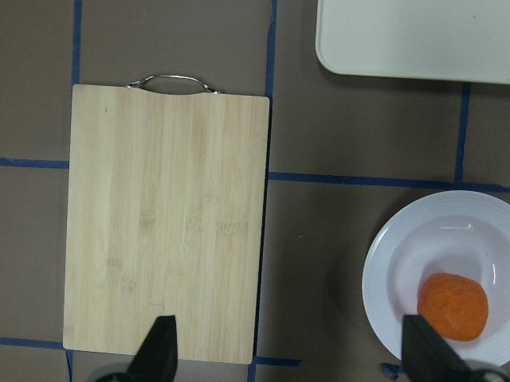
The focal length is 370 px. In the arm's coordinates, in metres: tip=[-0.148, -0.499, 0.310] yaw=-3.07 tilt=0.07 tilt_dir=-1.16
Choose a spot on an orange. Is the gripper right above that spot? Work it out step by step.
Orange: at (452, 300)
Going straight down, the gripper lands at: (273, 228)
Offset right in the picture ≈ 0.195 m
Offset up in the picture ≈ -0.071 m
Picture right, in the arm's axes = (cos(yaw), sin(yaw)) = (cos(-3.07), sin(-3.07)) = (-0.997, -0.072)
Picture up, in the arm's axes = (-sin(yaw), cos(yaw)) = (0.072, -0.997)
Move = offset right × picture right + offset up × picture up = 0.195 × (-0.997, -0.072) + (-0.071) × (0.072, -0.997) = (-0.200, 0.057) m
Target = tip + move = (-0.148, -0.499) + (-0.200, 0.057) = (-0.348, -0.442) m
Length of the move = √((-0.200)² + 0.057²) = 0.208 m
Lined up (within 0.02 m)? 0.208 ≥ 0.02, so no
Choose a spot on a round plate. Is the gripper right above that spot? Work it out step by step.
Round plate: at (449, 231)
Going straight down, the gripper lands at: (273, 228)
Offset right in the picture ≈ 0.215 m
Offset up in the picture ≈ -0.002 m
Picture right, in the arm's axes = (cos(yaw), sin(yaw)) = (cos(-3.07), sin(-3.07)) = (-0.997, -0.072)
Picture up, in the arm's axes = (-sin(yaw), cos(yaw)) = (0.072, -0.997)
Move = offset right × picture right + offset up × picture up = 0.215 × (-0.997, -0.072) + (-0.002) × (0.072, -0.997) = (-0.214, -0.013) m
Target = tip + move = (-0.148, -0.499) + (-0.214, -0.013) = (-0.362, -0.512) m
Length of the move = √((-0.214)² + (-0.013)²) = 0.214 m
Lined up (within 0.02 m)? 0.214 ≥ 0.02, so no
